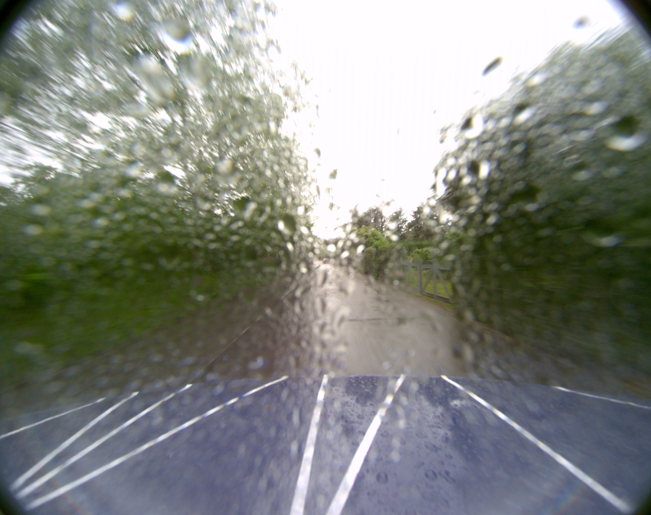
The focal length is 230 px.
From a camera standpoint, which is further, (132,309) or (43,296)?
(132,309)

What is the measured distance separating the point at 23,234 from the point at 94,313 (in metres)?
2.03

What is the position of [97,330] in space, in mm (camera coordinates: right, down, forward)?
(-3760, 1146, 3743)

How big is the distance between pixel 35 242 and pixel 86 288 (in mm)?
2243

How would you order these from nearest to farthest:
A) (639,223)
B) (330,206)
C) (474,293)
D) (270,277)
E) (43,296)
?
(639,223) → (43,296) → (474,293) → (330,206) → (270,277)

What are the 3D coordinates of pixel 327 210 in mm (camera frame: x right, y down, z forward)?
(16, -2033, 9483)

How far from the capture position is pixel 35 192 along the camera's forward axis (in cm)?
297

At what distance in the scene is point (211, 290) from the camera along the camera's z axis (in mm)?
7443

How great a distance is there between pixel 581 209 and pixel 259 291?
33.3 ft

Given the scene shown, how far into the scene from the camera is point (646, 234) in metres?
2.24

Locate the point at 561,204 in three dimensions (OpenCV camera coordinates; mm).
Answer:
(3022, -709, 2948)

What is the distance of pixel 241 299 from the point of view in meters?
8.61

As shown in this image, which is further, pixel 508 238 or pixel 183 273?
pixel 183 273

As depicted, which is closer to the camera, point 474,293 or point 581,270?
point 581,270

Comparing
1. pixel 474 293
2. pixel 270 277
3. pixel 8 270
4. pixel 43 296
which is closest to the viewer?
pixel 8 270

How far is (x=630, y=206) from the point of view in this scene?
240 centimetres

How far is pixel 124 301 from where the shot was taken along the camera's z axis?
4.63 meters

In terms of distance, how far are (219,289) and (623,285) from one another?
9001 millimetres

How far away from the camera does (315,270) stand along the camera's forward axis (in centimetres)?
3046

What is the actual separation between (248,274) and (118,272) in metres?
6.57

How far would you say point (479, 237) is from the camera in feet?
15.5

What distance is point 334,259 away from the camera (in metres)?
69.8

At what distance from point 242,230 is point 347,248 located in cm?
2867
